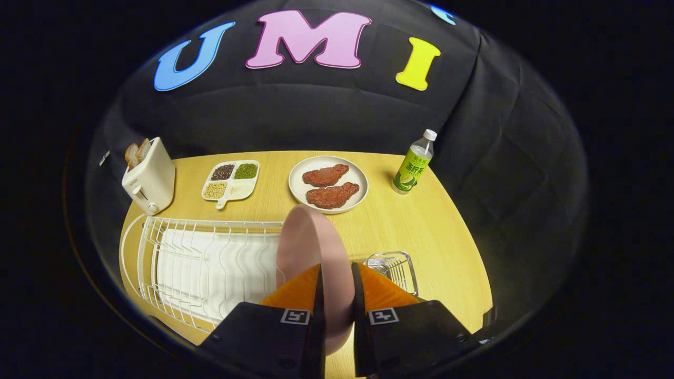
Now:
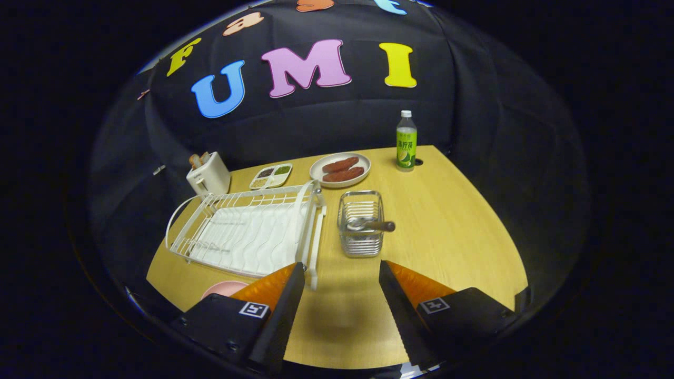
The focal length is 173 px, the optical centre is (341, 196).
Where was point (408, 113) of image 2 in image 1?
[431, 135]
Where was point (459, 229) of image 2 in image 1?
[452, 267]
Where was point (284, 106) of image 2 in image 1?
[260, 80]
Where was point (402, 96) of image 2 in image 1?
[406, 97]
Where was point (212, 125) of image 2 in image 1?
[161, 100]
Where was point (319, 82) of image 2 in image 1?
[319, 58]
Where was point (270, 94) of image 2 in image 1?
[248, 63]
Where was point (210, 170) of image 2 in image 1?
[149, 171]
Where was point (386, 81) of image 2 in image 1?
[397, 77]
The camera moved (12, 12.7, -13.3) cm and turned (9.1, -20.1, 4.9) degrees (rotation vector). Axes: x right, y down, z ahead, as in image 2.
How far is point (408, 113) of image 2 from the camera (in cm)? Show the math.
Match in image 1: (431, 135)
Lens distortion: too large to triangulate
Depth by eye: about 39.6 cm
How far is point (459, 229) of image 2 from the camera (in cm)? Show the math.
Match in image 1: (452, 267)
Lens distortion: too large to triangulate
Depth by eye: about 30.8 cm
